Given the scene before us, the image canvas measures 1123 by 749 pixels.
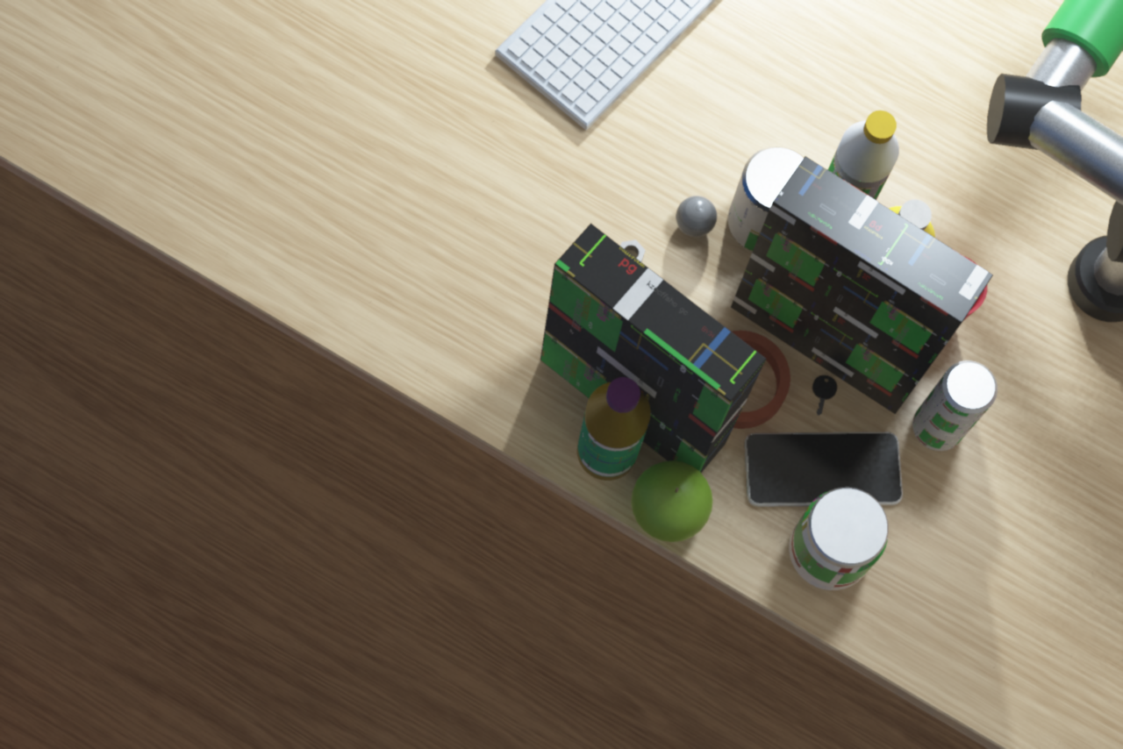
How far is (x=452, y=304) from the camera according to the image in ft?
6.594

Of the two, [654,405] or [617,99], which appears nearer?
[654,405]

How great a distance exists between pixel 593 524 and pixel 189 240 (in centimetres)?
95.6

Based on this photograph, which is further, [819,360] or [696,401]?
[819,360]

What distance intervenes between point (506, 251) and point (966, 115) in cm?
51.8

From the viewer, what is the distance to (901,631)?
6.329 ft

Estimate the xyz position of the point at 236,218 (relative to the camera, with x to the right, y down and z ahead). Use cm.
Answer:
(-33.3, -16.0, 202.6)

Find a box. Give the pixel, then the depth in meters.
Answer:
[647,347], 1.754 meters

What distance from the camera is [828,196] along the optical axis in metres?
1.775

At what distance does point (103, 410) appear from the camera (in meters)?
2.809

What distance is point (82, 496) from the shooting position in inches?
108.95

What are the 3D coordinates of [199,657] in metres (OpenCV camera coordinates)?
(-0.495, 0.387, 2.705)

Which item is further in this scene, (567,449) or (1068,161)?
(567,449)

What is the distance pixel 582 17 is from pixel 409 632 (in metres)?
0.997

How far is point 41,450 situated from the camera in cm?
278.5

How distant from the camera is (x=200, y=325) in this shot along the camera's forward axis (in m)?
2.858

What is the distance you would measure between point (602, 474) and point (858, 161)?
397 millimetres

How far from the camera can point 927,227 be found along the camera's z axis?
6.250ft
